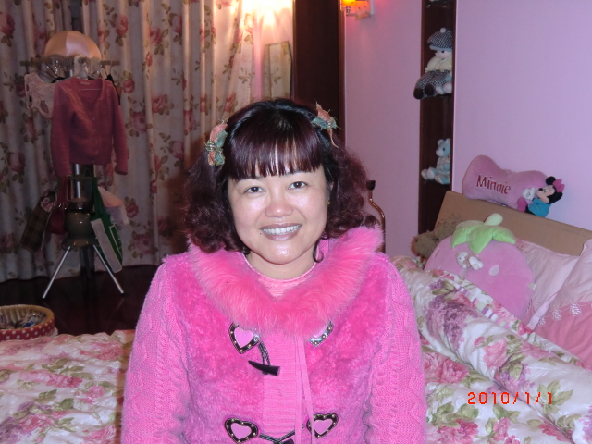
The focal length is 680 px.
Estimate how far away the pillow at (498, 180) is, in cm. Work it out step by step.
Edges: (469, 162), (545, 184)
Real size ≈ 26.4 cm
Size in pixels = √((545 − 469)² + (184 − 162)²) = 79 px
Depth = focal length × real size ÷ size in pixels = 680 × 26.4 ÷ 79 = 227.2 cm
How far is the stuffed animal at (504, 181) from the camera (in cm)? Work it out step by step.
Edges: (470, 162), (545, 184)
Real size ≈ 26.4 cm
Size in pixels = √((545 − 470)² + (184 − 162)²) = 78 px
Depth = focal length × real size ÷ size in pixels = 680 × 26.4 ÷ 78 = 230.2 cm
